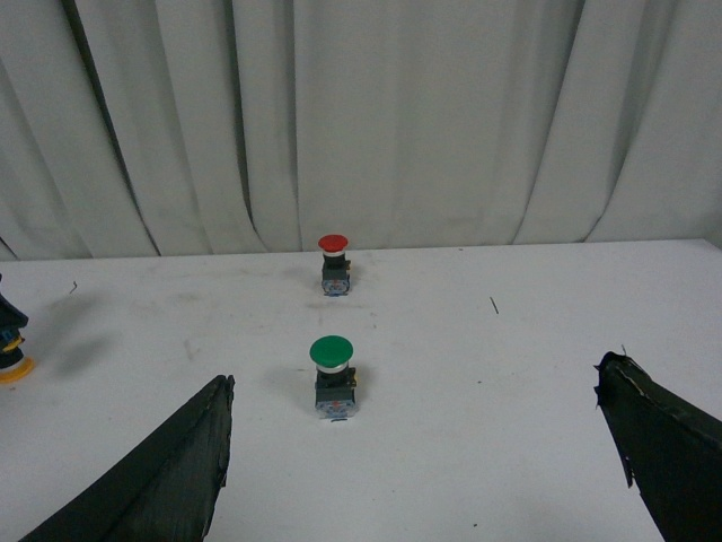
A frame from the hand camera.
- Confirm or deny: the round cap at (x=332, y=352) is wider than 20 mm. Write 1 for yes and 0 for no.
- 1
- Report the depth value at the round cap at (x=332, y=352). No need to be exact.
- 392 mm
